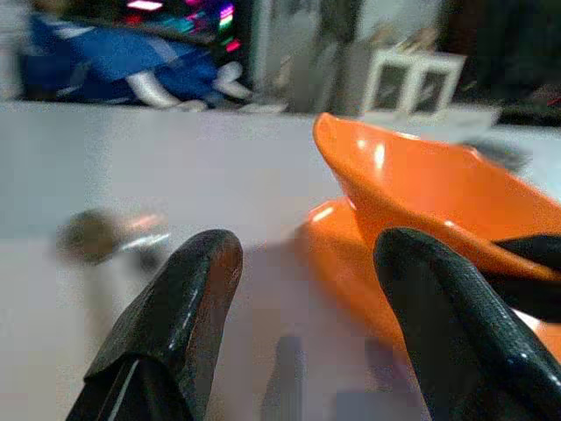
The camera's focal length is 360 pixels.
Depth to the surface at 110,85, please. About 701 mm
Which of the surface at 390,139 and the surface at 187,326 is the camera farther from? The surface at 390,139
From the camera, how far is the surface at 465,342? About 62 mm
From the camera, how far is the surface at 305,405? About 176 mm
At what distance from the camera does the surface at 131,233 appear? About 276 mm
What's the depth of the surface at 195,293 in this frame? About 67 mm
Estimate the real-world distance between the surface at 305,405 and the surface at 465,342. About 137 mm
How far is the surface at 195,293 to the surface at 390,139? About 252 mm
